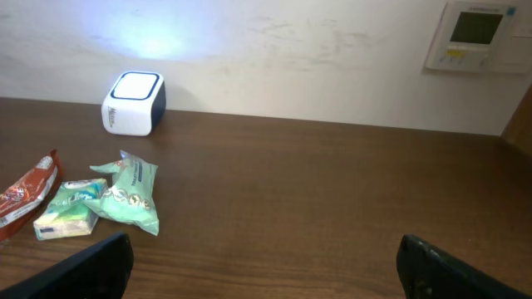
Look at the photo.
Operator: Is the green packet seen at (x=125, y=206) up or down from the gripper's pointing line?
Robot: Down
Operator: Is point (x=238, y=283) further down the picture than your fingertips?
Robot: Yes
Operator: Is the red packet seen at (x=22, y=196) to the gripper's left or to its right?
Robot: Left
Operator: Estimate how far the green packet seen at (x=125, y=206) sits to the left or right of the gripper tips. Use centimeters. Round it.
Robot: 15 cm left
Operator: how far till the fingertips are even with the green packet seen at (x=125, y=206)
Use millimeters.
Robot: 170 mm
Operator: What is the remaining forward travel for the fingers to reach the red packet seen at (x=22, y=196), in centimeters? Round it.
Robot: 18 cm
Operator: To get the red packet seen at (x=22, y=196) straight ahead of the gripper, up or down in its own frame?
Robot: Down
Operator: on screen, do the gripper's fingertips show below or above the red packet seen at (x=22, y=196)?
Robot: Below
